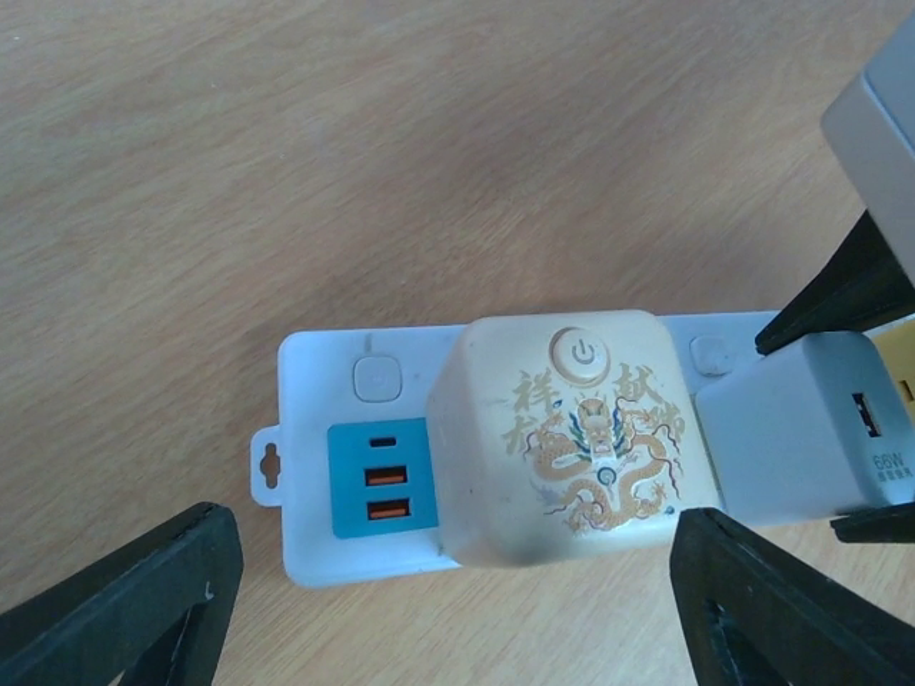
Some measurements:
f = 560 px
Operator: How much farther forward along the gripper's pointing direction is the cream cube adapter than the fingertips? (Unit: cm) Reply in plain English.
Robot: The remaining forward travel before the fingers are even with the cream cube adapter is 3.0 centimetres.
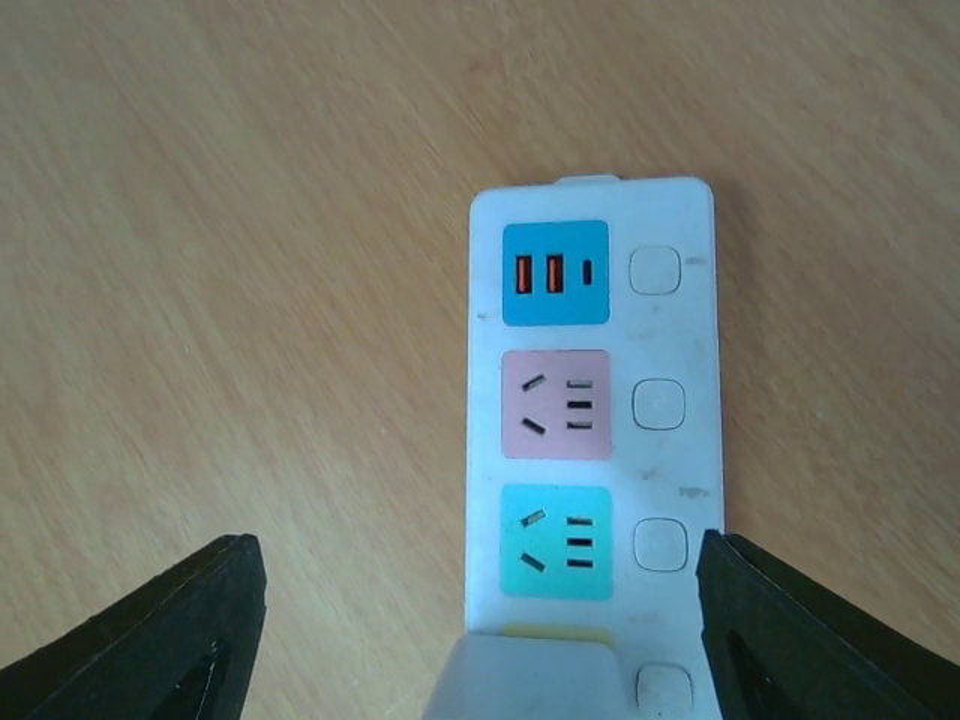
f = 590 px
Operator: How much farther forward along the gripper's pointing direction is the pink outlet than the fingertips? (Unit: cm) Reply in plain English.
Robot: The remaining forward travel before the fingers are even with the pink outlet is 9.1 centimetres.
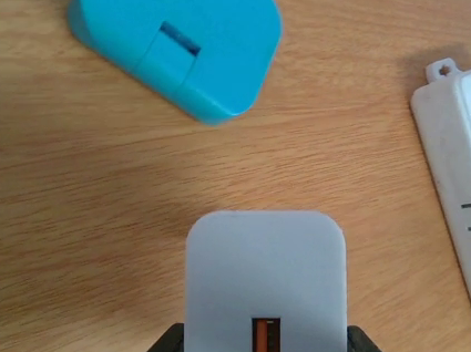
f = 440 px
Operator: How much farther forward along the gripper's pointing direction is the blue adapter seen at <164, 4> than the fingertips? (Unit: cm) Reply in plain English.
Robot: The remaining forward travel before the fingers are even with the blue adapter seen at <164, 4> is 7.6 centimetres.
